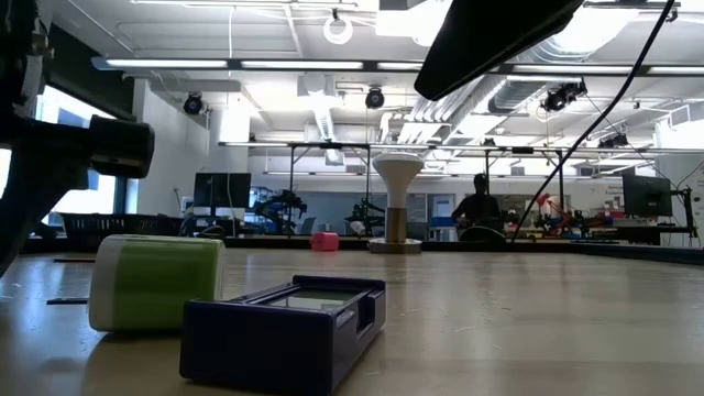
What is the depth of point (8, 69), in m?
0.182
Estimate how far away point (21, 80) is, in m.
0.190
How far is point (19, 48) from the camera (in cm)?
15.6
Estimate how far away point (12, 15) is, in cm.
15.1
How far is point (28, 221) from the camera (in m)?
0.193
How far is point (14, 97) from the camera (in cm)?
18.4
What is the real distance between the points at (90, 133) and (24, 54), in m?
0.044
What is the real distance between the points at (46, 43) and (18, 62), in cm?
2.7
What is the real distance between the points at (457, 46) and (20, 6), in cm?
19.0
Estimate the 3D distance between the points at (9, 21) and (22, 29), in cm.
0.5
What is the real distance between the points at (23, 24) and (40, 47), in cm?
1.1
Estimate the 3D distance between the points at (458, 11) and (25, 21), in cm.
18.6
